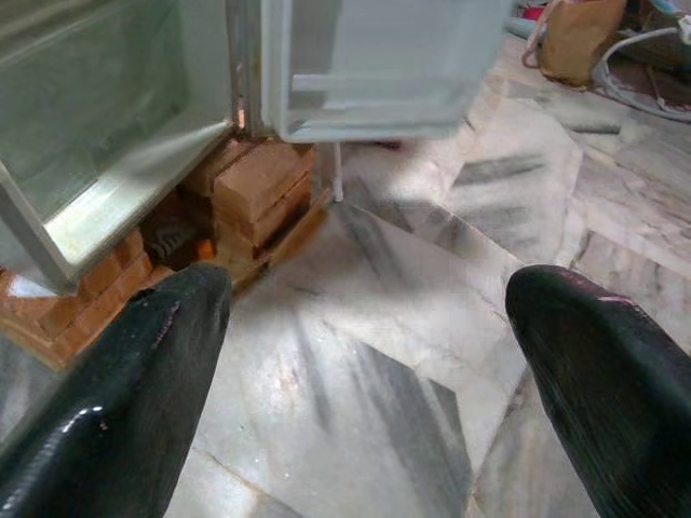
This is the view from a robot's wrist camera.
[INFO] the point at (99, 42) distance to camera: 587 millimeters
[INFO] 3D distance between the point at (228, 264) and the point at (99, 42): 457 millimeters
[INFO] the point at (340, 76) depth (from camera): 700 millimeters
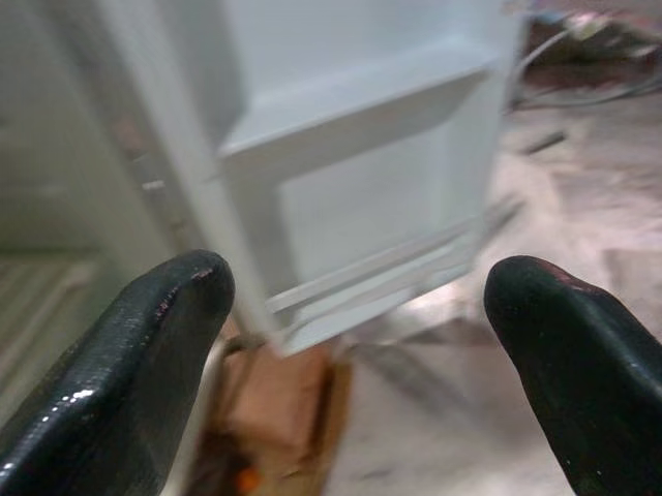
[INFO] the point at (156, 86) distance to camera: 341 millimeters
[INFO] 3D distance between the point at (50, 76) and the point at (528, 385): 436 millimeters
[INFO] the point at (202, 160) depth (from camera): 389 millimeters
